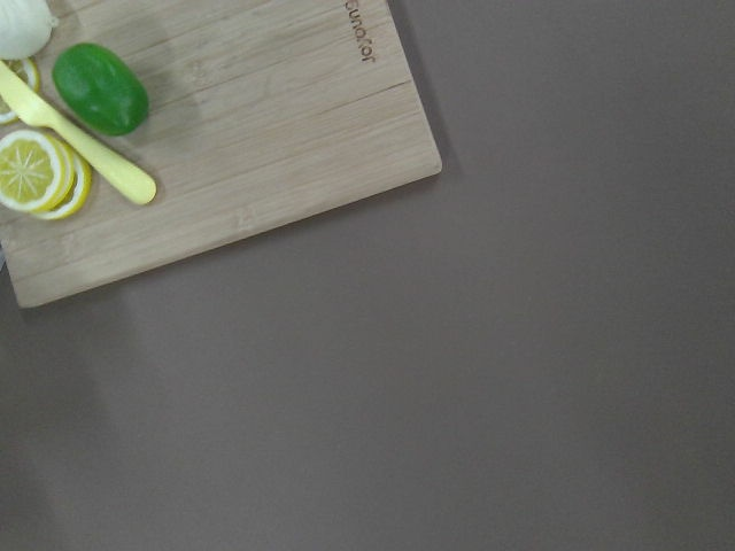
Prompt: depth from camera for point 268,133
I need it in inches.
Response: 14.5in

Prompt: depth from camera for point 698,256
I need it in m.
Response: 0.352m

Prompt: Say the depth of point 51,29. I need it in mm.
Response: 382mm

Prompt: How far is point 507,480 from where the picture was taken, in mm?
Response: 366mm

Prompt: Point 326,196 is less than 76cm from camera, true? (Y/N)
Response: Y

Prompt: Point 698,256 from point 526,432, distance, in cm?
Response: 16.3cm

